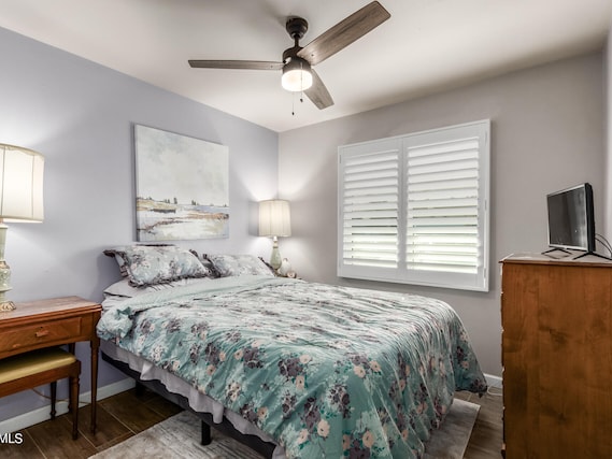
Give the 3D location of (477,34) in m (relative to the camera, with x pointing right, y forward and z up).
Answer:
(1.14, 2.27, 1.31)

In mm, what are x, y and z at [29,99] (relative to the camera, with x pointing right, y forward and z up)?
(-1903, 2185, 895)

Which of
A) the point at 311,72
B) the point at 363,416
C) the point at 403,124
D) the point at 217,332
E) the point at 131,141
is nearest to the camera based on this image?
the point at 363,416

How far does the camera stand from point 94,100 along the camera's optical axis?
2507mm

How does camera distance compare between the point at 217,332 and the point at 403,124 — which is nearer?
the point at 217,332

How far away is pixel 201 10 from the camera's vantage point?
1.95 meters

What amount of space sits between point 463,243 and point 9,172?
10.8ft

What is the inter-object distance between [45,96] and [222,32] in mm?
1338

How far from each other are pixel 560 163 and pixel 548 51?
0.84 meters

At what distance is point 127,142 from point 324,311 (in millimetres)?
2155

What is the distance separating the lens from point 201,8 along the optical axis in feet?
6.35

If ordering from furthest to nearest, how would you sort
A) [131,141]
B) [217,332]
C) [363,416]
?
[131,141]
[217,332]
[363,416]

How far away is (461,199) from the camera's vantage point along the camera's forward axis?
2.99 meters

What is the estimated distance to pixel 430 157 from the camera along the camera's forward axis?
316cm

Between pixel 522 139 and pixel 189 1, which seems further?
pixel 522 139

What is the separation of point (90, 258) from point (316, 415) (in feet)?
7.18

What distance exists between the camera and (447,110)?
313cm

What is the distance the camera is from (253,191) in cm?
399

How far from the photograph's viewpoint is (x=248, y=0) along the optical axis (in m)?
1.88

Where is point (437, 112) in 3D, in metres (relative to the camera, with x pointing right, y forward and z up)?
(1.23, 3.18, 1.11)

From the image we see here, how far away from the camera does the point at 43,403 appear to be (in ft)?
7.17

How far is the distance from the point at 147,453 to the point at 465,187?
3048 mm

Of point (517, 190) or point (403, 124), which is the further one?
point (403, 124)
